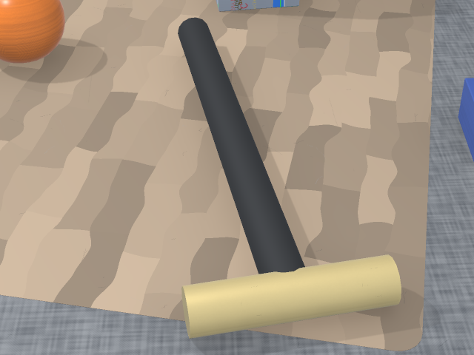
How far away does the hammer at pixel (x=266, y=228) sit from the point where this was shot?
472mm
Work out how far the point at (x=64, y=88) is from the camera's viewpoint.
642mm
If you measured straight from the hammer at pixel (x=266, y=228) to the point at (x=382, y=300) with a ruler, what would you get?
74mm
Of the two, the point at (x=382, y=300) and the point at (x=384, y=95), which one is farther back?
the point at (x=384, y=95)
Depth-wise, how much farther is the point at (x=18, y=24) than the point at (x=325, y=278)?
191mm
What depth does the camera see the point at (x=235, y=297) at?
431mm
